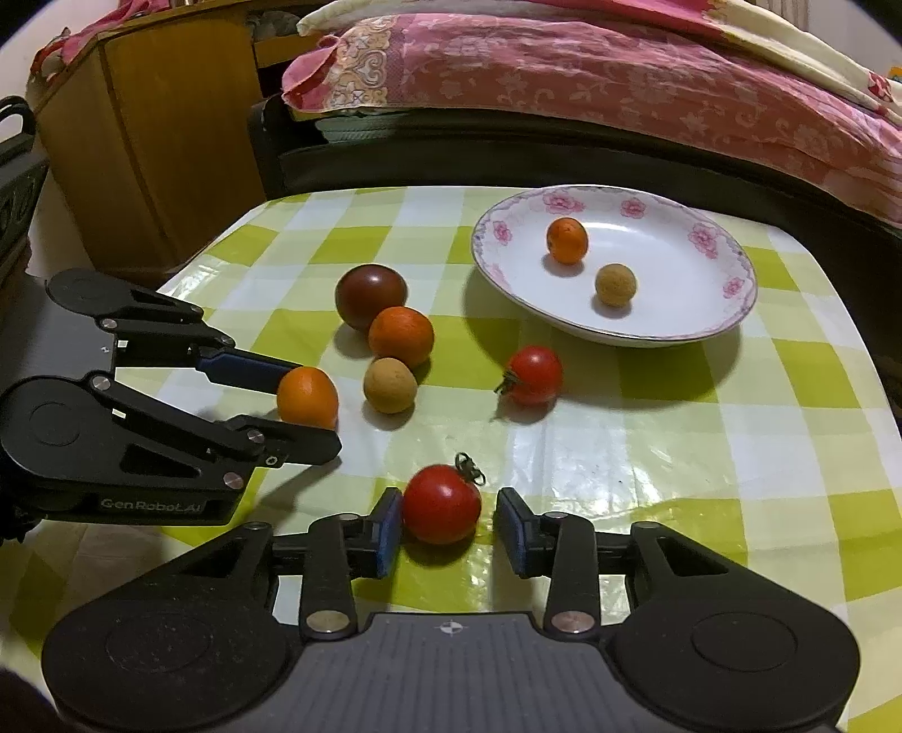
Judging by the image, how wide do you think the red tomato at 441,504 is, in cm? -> It measures about 2.6 cm.
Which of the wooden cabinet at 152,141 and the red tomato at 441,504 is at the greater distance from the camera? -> It would be the wooden cabinet.
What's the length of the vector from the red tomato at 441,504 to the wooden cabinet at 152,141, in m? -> Around 0.796 m, point to point.
